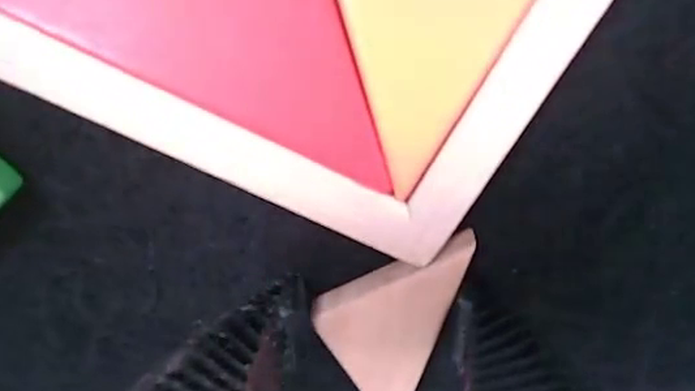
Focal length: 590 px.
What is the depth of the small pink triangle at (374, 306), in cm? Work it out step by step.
True size ≈ 2.2 cm
Endpoints: (335, 289), (438, 334)
Apparent size = √((438 - 335)² + (334 - 289)²) = 112 px
Depth = focal length × true size / apparent size = 590 × 2.2 / 112 = 11.6 cm
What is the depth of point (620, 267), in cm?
10.9
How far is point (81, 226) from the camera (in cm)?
11.3
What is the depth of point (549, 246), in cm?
10.8
